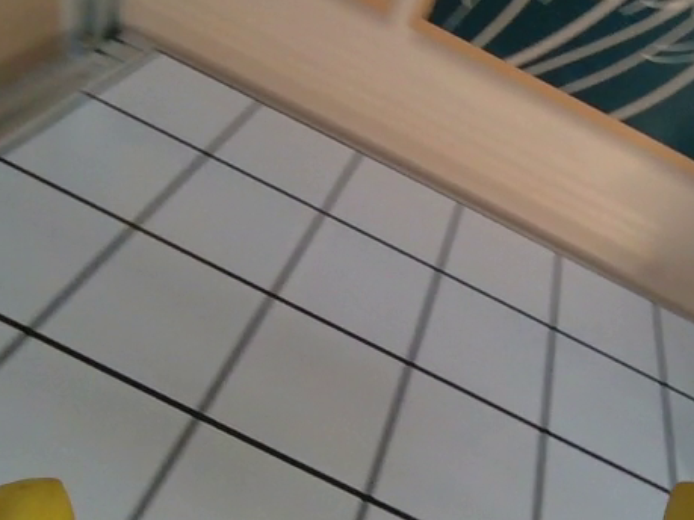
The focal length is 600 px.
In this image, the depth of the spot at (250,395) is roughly 13 inches.
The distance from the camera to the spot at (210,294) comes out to 15 inches.
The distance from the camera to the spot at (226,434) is 12 inches.
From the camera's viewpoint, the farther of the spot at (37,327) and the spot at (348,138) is the spot at (348,138).
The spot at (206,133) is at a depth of 19 inches.
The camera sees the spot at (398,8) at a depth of 19 inches.
